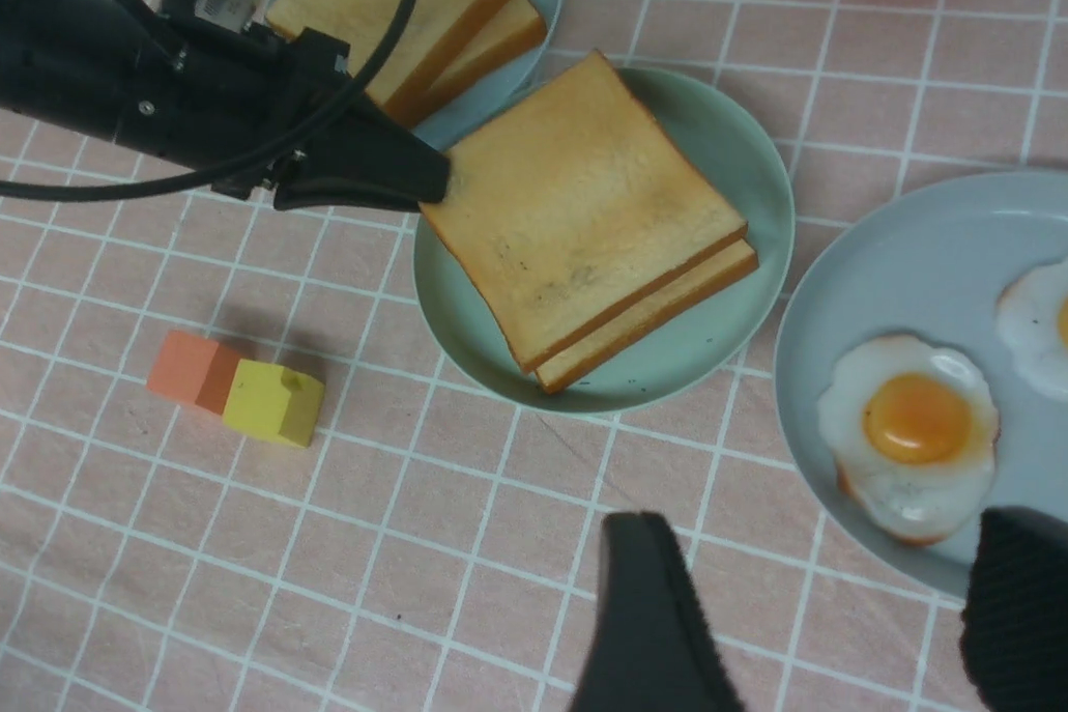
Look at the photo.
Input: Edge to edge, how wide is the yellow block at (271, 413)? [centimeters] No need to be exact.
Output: 5 cm
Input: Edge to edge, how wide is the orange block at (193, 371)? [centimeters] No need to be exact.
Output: 4 cm
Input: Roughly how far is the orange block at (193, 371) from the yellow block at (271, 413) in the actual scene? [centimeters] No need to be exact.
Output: 5 cm
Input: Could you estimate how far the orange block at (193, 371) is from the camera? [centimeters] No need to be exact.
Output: 49 cm
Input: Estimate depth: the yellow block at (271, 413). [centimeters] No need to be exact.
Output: 47 cm
